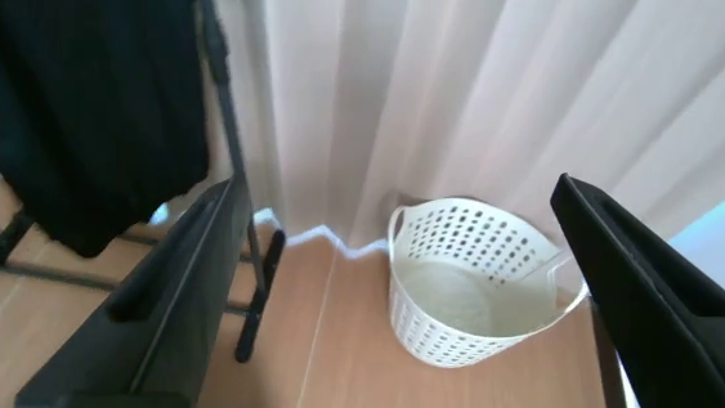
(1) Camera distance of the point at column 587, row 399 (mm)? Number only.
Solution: 1139
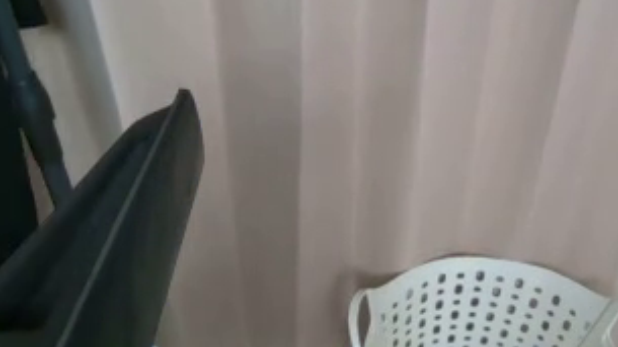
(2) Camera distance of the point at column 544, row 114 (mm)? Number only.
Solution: 884
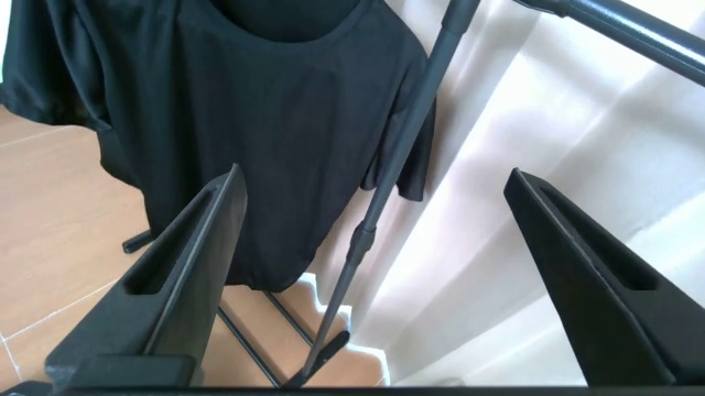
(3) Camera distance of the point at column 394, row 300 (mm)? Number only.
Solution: 995
